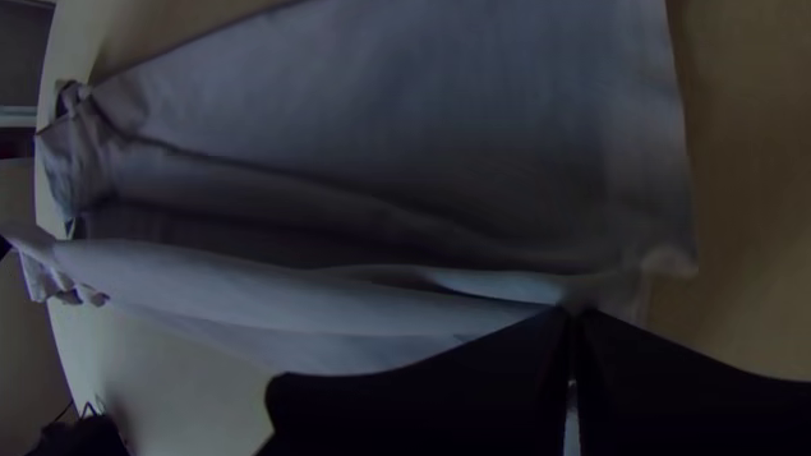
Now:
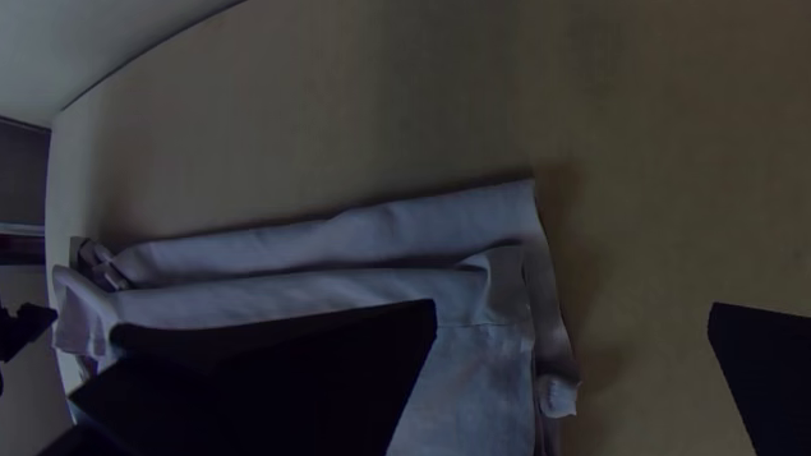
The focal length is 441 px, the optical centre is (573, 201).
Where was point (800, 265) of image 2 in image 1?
out of view
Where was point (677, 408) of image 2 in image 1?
[805, 265]
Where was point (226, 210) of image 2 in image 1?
[236, 2]
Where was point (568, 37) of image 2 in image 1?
out of view
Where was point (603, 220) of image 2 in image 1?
[737, 5]
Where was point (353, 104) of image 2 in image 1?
out of view
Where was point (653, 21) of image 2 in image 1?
out of view
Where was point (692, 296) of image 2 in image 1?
out of view
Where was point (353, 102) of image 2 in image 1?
out of view
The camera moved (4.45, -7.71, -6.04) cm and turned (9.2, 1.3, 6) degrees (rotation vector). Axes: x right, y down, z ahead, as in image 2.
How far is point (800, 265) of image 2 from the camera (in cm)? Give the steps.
Match in image 1: out of view, so can't triangulate
Depth ≈ 24.0 cm
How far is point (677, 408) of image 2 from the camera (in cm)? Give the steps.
Match in image 1: (805, 265)
Lens distortion: too large to triangulate
Depth ≈ 23.8 cm
